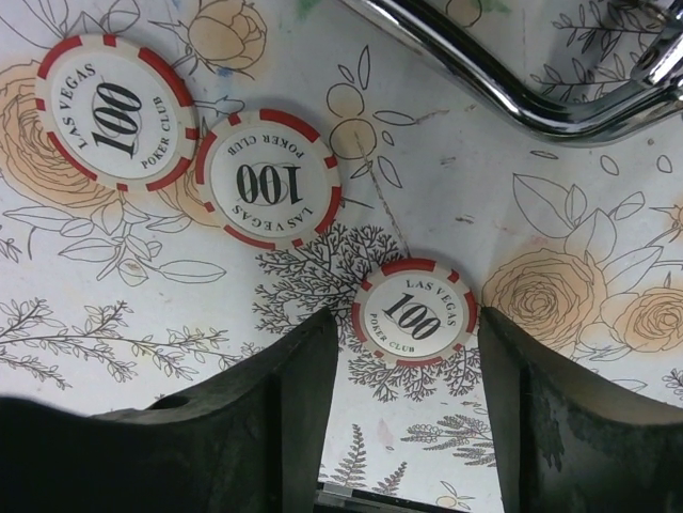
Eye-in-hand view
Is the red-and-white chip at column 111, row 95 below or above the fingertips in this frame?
Above
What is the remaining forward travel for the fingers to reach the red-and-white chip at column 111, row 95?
2.6 centimetres
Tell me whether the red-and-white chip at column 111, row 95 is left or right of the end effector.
Left
